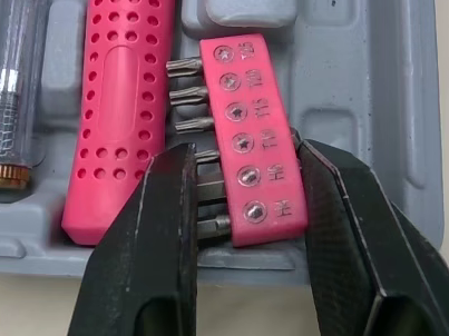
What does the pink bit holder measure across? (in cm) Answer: 1.6
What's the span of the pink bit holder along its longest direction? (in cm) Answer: 4.8
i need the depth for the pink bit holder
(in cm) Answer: 9.5
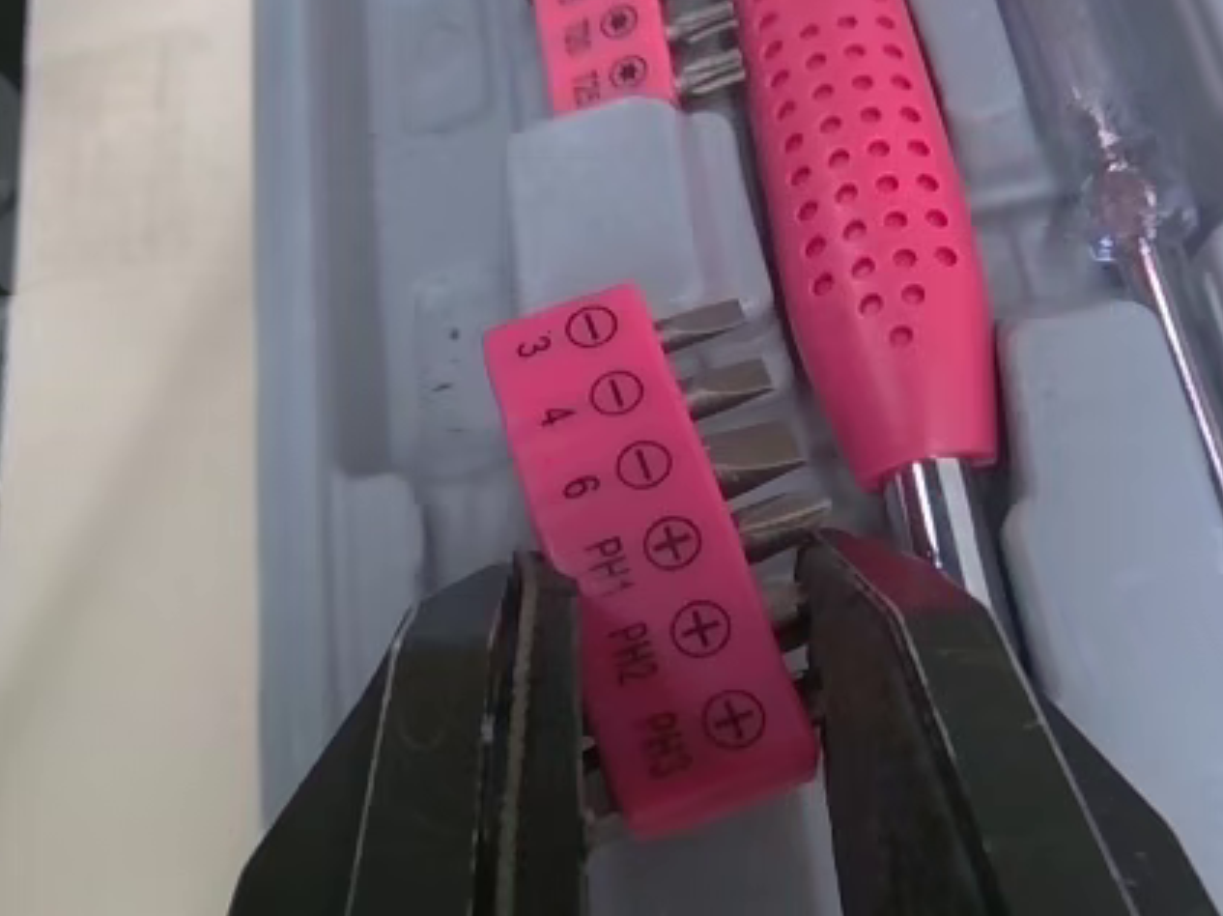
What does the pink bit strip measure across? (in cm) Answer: 1.5
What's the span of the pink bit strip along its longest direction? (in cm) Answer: 4.8
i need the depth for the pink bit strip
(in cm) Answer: 10.0
